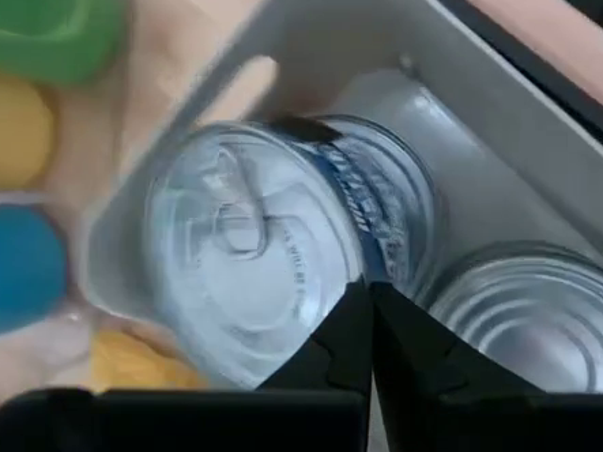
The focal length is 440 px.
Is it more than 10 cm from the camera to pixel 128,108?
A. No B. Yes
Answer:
B.
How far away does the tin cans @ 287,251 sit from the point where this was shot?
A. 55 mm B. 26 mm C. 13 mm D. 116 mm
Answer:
D.
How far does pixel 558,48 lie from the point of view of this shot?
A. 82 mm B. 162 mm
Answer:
B.
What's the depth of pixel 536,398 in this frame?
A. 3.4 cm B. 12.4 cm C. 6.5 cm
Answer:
A.
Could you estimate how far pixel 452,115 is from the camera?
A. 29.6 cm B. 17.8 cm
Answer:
B.
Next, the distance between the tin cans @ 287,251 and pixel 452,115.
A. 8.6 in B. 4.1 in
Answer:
B.
